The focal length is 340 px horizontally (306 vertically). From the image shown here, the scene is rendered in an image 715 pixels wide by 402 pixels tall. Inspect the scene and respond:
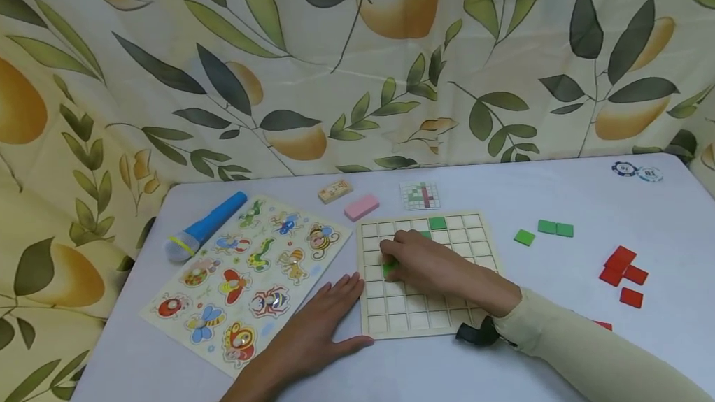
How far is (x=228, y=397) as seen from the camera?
38.3 cm

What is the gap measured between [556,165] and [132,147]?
77.5 centimetres

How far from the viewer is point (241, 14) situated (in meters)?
0.421

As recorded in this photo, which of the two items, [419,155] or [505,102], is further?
[419,155]

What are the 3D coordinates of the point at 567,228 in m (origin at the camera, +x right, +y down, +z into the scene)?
(0.344, 0.051, 0.535)

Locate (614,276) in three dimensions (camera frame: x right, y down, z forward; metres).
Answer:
(0.378, 0.122, 0.473)

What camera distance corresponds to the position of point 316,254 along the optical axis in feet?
1.839

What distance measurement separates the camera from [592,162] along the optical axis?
627 millimetres

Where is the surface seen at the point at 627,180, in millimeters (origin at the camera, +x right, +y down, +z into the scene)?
(483, -40, 586)

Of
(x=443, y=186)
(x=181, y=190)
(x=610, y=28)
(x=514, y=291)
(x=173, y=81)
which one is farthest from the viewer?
(x=181, y=190)

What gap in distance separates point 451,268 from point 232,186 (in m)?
0.482

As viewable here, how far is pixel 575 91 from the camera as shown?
0.510m

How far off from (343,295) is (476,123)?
38.0 centimetres

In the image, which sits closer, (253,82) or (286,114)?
(253,82)

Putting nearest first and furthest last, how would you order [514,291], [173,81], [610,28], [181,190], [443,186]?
[514,291] < [610,28] < [173,81] < [443,186] < [181,190]

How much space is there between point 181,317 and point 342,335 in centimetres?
25.5

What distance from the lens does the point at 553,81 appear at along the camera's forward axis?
50.0cm

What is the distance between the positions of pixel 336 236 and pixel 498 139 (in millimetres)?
347

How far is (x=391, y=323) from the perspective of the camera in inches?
18.52

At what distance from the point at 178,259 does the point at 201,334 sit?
153 mm

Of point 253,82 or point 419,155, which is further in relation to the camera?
point 419,155

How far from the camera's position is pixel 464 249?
1.756 feet

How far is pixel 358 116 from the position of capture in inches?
22.04
